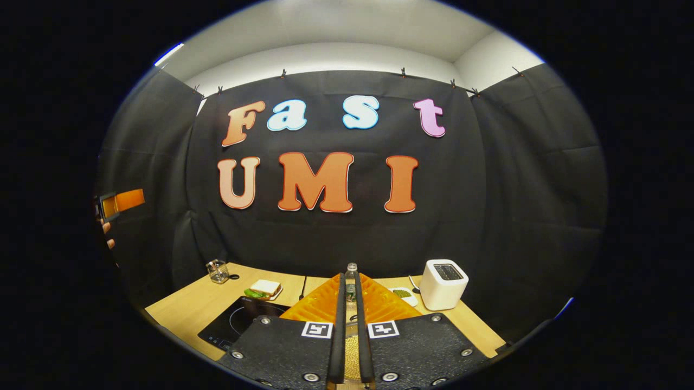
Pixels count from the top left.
> Tell me the distance from the camera to point 445,144. Round it.
Approx. 80 centimetres.
> Tell me the distance from the camera to point 257,207. Round it.
Approx. 81 centimetres.
> Tell me the distance from the camera to point 366,140. Round it.
Approx. 79 centimetres.
> Tell me the distance from the camera to point 380,118. Round it.
Approx. 79 centimetres.
> Tell me the distance from the camera to point 284,288. Round it.
Approx. 60 centimetres.
> Tell me the distance from the camera to point 263,196. Round it.
Approx. 81 centimetres.
